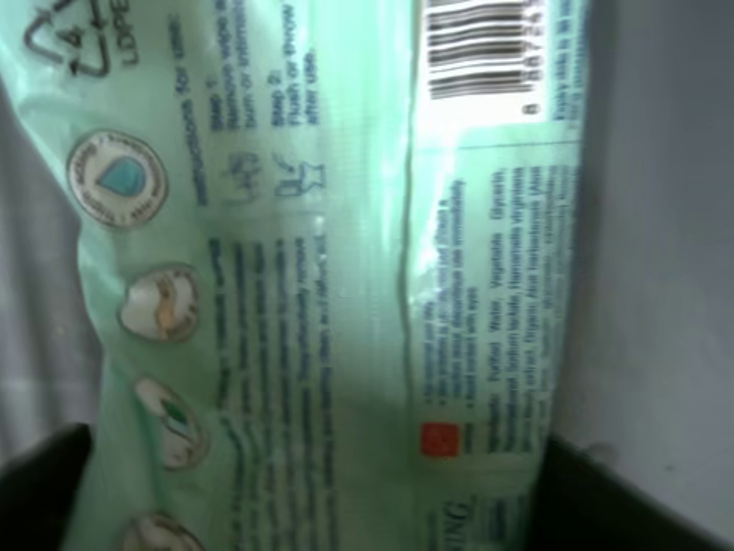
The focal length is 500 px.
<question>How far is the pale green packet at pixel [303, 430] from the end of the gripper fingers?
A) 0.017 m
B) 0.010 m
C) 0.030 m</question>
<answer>C)</answer>
